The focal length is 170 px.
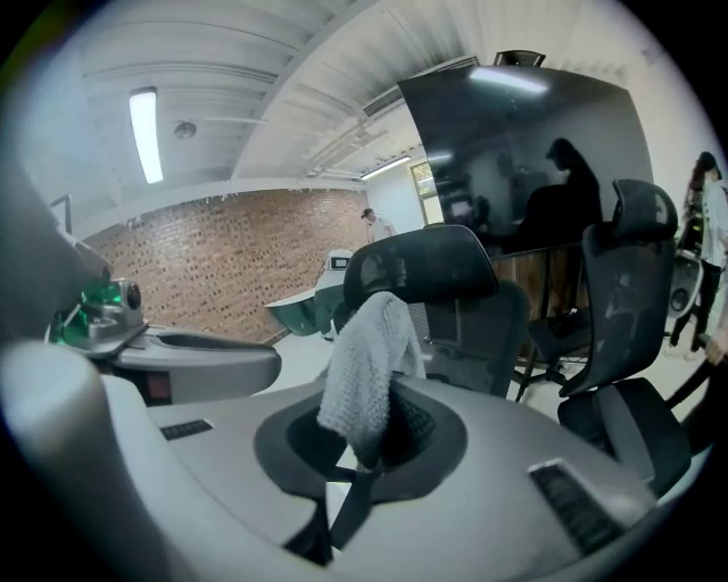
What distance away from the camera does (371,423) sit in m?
0.079

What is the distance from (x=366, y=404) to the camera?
8.1cm

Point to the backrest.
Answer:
[438,285]

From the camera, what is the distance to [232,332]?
57.79 inches
